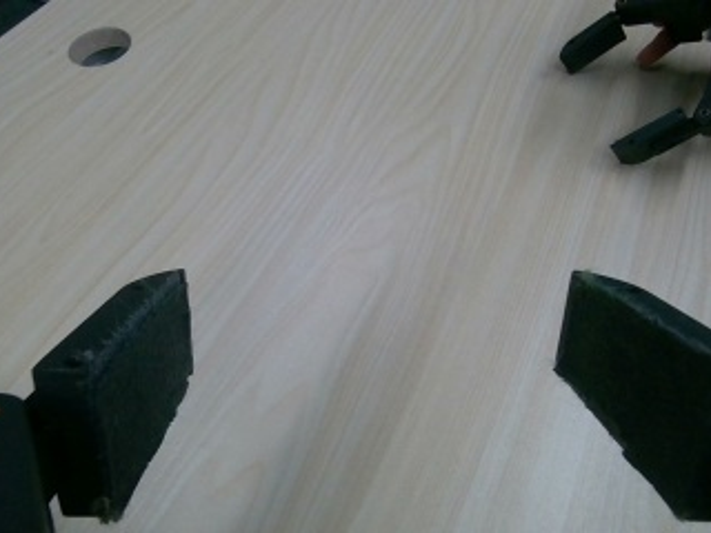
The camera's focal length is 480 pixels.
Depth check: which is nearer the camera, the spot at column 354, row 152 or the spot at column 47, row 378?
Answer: The spot at column 47, row 378
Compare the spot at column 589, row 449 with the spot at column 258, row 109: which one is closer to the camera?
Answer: The spot at column 589, row 449
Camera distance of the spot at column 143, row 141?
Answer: ~322 mm
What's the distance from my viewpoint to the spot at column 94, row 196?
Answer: ~297 mm
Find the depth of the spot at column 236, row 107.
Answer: ~338 mm
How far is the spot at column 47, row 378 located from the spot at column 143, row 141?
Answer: ~299 mm
